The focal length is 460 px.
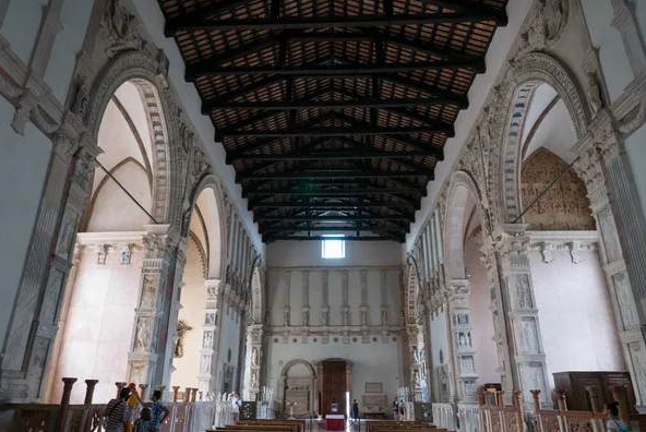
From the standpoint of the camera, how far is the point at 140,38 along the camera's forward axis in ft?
31.9

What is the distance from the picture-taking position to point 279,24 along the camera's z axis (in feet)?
35.0

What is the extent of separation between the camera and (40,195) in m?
6.28

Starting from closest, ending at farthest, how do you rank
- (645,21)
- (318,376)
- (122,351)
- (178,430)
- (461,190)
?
1. (645,21)
2. (178,430)
3. (122,351)
4. (461,190)
5. (318,376)

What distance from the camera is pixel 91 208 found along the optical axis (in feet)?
43.9

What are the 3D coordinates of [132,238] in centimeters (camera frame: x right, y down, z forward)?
(-538, 63, 1288)

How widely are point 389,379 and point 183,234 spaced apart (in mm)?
16616

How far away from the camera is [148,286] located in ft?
35.5

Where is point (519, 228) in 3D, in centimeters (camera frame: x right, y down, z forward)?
(470, 30, 1091)

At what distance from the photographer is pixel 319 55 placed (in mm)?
15139

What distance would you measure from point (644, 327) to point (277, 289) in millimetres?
21875

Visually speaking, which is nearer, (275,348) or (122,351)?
(122,351)

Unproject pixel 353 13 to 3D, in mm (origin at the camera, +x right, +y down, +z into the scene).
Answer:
(875, -5902, 13314)

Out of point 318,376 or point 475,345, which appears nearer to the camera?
point 475,345

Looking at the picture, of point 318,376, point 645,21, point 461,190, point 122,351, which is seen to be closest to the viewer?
point 645,21

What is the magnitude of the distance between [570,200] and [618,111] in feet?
27.0

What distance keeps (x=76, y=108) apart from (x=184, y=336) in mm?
13895

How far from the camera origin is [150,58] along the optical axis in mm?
10112

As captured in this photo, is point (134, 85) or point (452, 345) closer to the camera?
point (134, 85)

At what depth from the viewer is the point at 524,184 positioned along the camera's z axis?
44.7ft

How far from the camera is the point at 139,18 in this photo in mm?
9629

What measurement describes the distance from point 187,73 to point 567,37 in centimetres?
931

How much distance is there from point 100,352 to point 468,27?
1272cm
